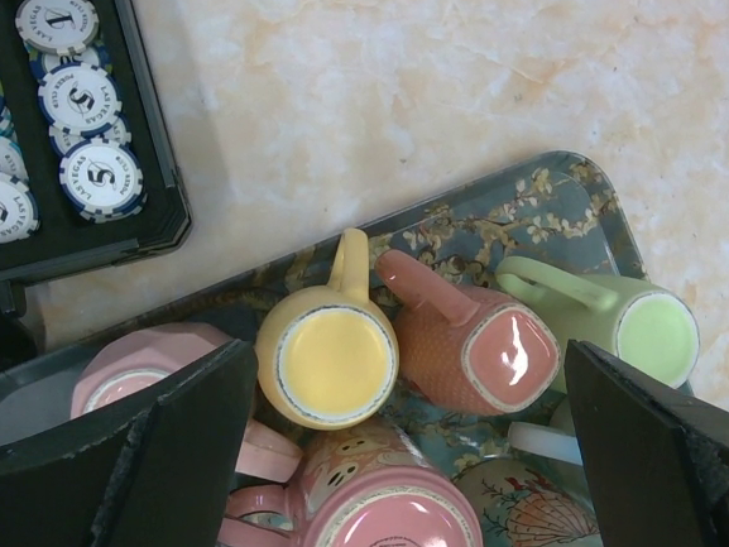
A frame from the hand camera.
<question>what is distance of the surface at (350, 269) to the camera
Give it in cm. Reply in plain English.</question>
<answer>The estimated depth of the surface at (350, 269) from the camera is 29 centimetres.</answer>
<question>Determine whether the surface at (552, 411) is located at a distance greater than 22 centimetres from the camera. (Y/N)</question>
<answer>Y</answer>
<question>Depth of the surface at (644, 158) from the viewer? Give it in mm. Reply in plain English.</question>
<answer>The surface at (644, 158) has a depth from the camera of 410 millimetres.</answer>
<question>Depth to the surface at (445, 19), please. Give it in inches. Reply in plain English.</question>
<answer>In camera coordinates, the surface at (445, 19) has a depth of 15 inches.</answer>
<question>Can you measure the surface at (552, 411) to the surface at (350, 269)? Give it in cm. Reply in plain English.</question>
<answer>In the real scene, the surface at (552, 411) and the surface at (350, 269) are separated by 20 centimetres, point to point.</answer>
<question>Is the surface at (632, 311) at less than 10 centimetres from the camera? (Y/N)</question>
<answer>N</answer>
